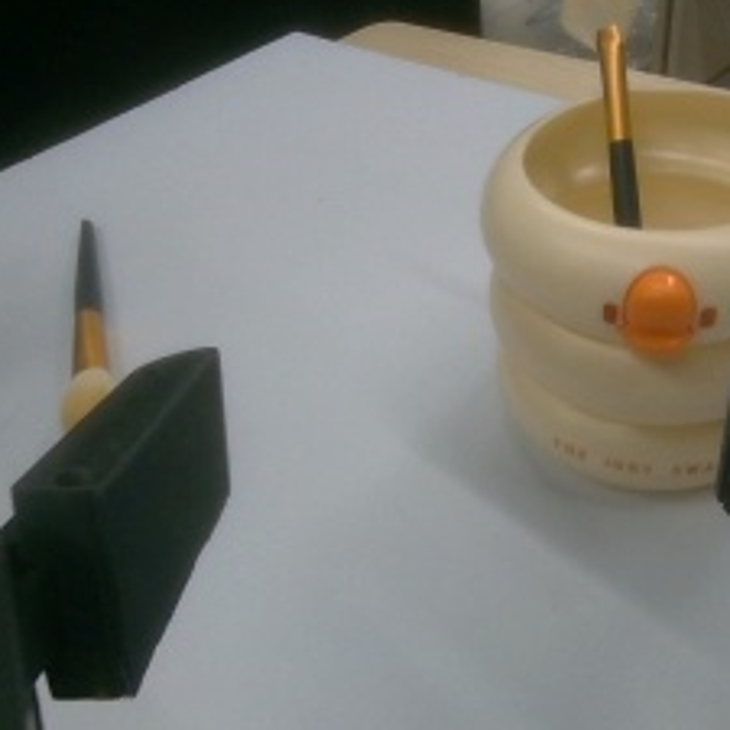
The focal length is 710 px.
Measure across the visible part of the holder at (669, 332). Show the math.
True size ≈ 12.5 cm
Edges: (658, 92), (700, 486)
Apparent size = sqrt((700 - 658)^2 + (486 - 92)^2) = 396 px
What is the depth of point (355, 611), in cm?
21.9
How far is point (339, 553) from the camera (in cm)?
23.5
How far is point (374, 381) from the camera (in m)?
0.290
